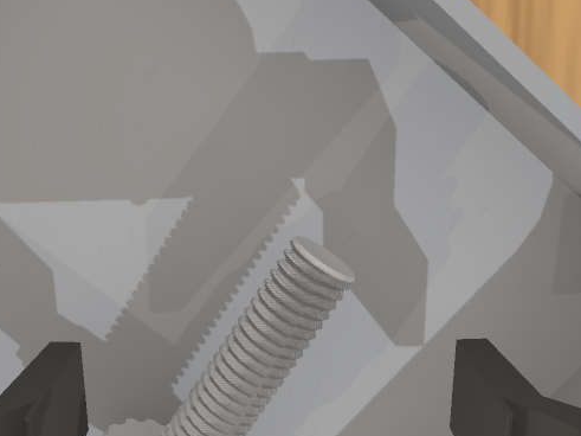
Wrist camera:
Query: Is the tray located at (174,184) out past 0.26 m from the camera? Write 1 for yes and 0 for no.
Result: 0
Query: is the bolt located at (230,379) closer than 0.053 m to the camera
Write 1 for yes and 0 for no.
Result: 0
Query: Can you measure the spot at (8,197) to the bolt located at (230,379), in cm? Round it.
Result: 7
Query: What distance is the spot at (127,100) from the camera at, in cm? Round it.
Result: 14
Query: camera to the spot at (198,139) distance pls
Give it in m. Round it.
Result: 0.14
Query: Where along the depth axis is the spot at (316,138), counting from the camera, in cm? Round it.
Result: 14
